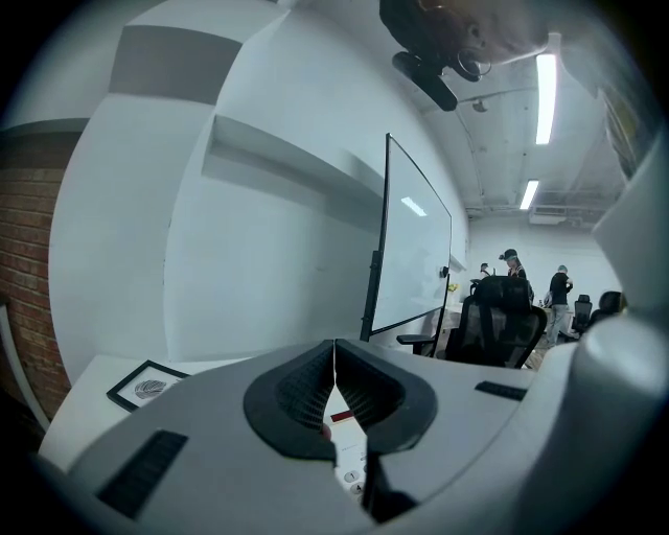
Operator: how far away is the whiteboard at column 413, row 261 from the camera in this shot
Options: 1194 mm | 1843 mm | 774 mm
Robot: 774 mm
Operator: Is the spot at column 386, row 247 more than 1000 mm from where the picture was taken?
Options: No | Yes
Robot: No
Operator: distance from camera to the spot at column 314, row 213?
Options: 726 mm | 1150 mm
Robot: 726 mm
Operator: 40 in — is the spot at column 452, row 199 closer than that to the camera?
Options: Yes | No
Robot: No
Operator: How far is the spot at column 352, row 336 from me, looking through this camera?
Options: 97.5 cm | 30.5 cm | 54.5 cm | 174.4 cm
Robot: 97.5 cm
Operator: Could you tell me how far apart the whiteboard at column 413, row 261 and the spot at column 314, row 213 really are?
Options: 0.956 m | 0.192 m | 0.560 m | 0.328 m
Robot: 0.560 m
